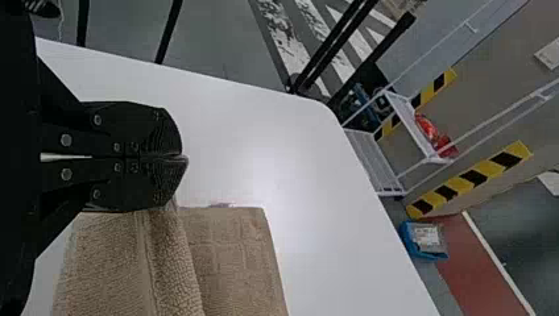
The estimated depth of the spot at (203, 266) from the camera is 0.26 m.
Measured from the camera, the spot at (269, 78) is 2.16 m away.
The Euclidean distance from the spot at (517, 45) to the spot at (464, 244) measures 1.47 m.
The spot at (539, 163) lies at a distance from the spot at (203, 266) of about 2.25 m.
The spot at (215, 23) sits 2.22 m from the camera.
The camera depth at the spot at (340, 262) is 0.35 m.
From the viewpoint of this photo, the spot at (464, 244) is 2.22 m away.
The camera depth at the spot at (517, 45) is 1.56 m.
